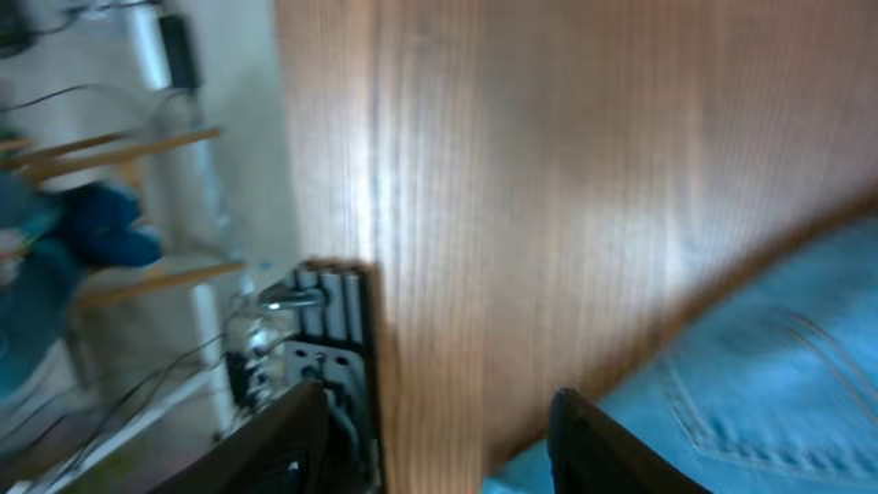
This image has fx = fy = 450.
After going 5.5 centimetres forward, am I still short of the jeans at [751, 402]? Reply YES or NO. YES
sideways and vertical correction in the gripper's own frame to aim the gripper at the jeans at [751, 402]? You'd move 16.3 centimetres right and 10.2 centimetres down.
